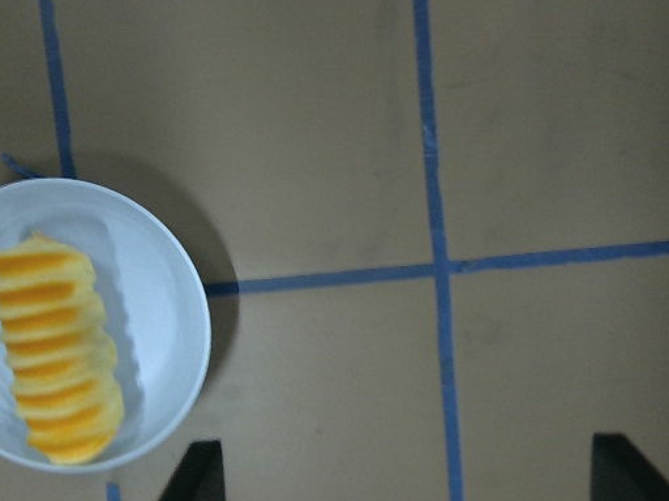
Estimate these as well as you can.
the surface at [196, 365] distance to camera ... 45.3 cm
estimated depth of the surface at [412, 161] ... 42.8 cm
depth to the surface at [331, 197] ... 43.6 cm
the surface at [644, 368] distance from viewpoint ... 44.7 cm
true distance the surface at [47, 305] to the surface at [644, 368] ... 43.3 cm
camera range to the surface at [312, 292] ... 45.0 cm
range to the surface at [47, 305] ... 42.5 cm
